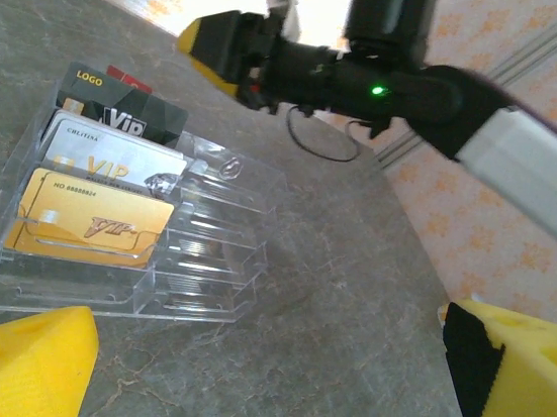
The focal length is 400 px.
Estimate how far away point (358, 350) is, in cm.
45.3
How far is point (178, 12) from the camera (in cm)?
56.5
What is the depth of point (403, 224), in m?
0.80
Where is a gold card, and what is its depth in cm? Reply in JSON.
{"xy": [73, 217], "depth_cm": 24.4}
